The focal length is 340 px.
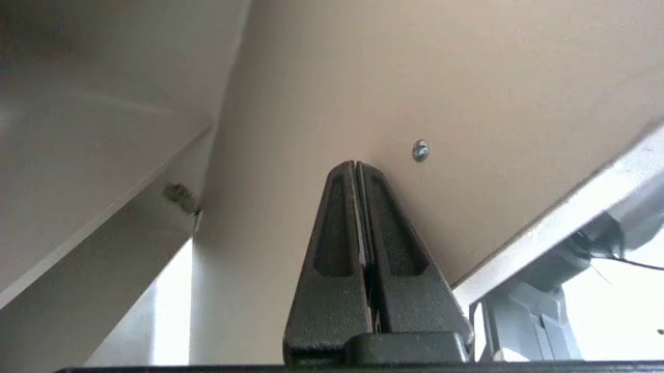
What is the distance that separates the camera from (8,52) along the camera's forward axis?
405 mm

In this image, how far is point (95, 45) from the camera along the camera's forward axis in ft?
1.46

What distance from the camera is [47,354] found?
0.44 meters

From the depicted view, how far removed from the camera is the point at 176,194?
58.8 cm

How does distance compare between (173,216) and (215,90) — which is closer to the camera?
(215,90)

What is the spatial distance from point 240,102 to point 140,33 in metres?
0.16

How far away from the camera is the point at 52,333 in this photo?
0.45 meters

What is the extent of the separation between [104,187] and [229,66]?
205 mm

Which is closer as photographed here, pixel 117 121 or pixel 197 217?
pixel 117 121

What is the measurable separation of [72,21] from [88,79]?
0.08m

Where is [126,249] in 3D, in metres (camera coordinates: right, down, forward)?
(-0.357, 0.102, 0.580)

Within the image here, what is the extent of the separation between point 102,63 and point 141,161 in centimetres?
18.7

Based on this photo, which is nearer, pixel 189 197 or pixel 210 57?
pixel 210 57

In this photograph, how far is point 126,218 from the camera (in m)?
0.62

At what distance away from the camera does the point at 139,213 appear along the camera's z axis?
0.63 m

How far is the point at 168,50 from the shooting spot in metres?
0.43

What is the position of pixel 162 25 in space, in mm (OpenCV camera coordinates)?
(-209, -204, 412)
